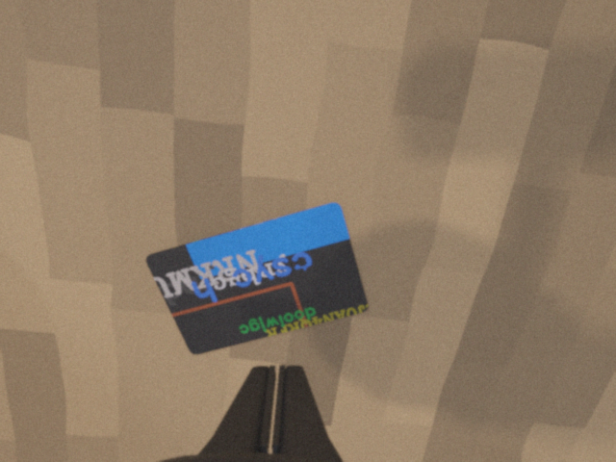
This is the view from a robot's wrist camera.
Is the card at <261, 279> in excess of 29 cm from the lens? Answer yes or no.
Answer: No.
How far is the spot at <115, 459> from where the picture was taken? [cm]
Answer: About 22.2 cm.
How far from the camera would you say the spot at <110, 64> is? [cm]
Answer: About 15.0 cm.
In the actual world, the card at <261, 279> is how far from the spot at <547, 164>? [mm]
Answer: About 125 mm.
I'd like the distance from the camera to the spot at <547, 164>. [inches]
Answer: About 6.5 in.
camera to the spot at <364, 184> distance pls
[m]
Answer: About 0.168 m.
